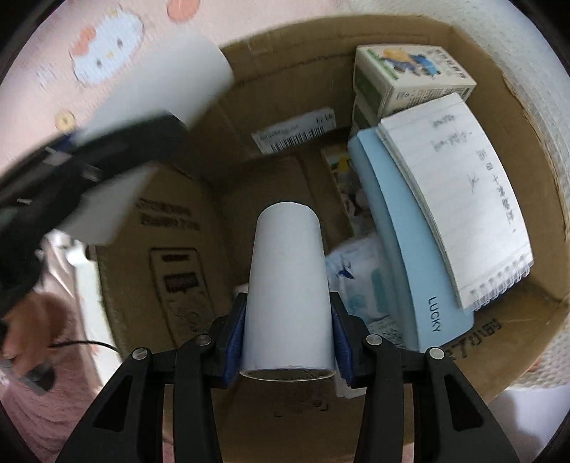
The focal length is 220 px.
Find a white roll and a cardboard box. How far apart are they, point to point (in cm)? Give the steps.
White roll: at (288, 335), depth ≈ 8.4 cm
Cardboard box: at (394, 77), depth ≈ 8.2 cm
Difference in the image plane ≈ 13.7 cm
Depth difference = 8.4 − 8.2 = 0.2 cm
Total distance = √(difference in the image plane² + depth difference²) = √(13.7² + 0.2²) = 13.7 cm
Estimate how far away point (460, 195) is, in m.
0.089
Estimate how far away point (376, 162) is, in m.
0.111
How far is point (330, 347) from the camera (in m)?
0.086
